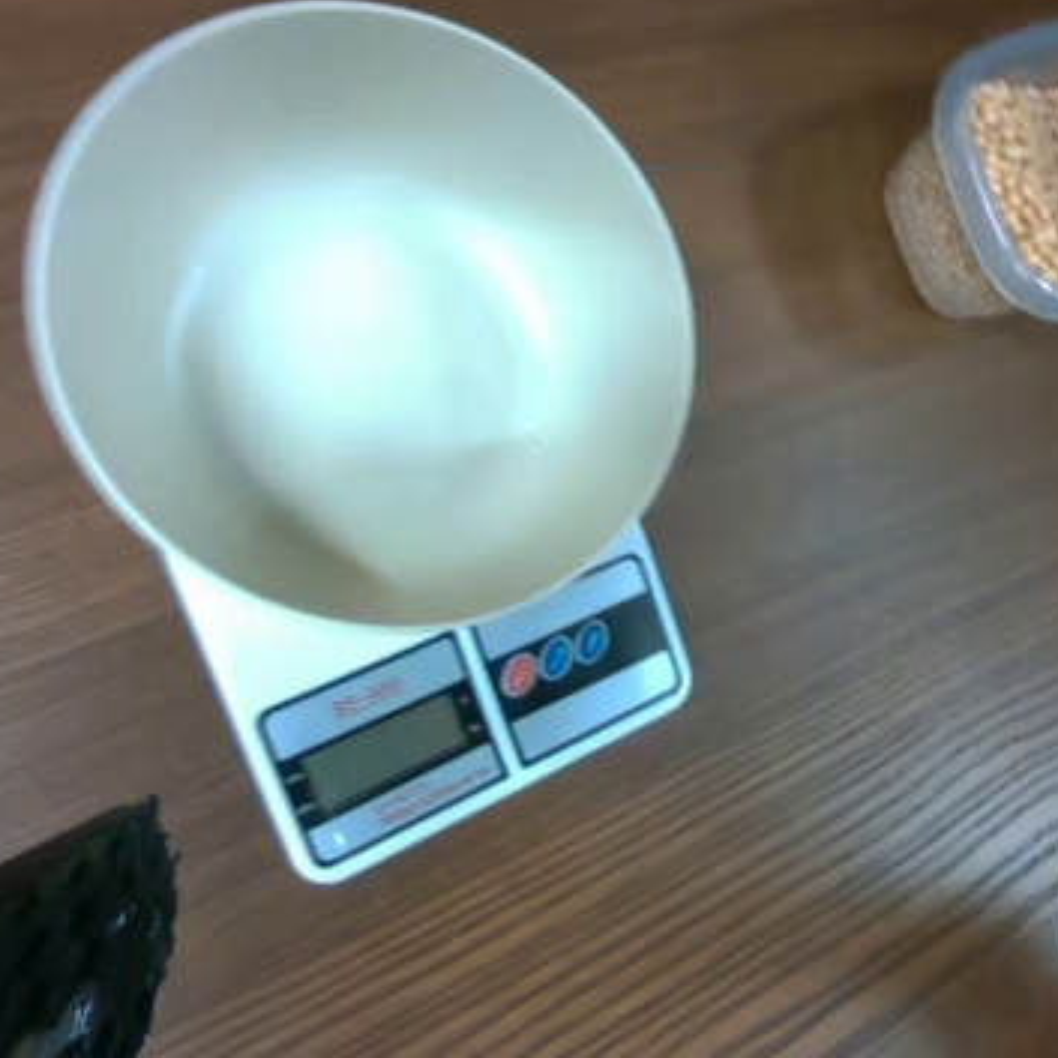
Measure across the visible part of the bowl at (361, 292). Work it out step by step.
Actual size ≈ 16.7 cm
Edges: (37, 204), (686, 421)
Size in pixels = sqrt((686 - 37)^2 + (421 - 204)^2) = 684 px
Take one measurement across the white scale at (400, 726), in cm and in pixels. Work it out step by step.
Actual size ≈ 15.0 cm
Edges: (235, 727), (651, 557)
Size in pixels = sqrt((651 - 235)^2 + (727 - 557)^2) = 449 px
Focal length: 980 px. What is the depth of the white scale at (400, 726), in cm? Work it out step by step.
Depth = focal length * actual size / size in pixels = 980 * 15.0 / 449 = 32.7 cm
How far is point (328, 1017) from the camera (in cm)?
31.7
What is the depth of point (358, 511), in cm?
30.2
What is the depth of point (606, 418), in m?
0.303
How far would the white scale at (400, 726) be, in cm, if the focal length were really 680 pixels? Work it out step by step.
Depth = focal length * actual size / size in pixels = 680 * 15.0 / 449 = 22.7 cm
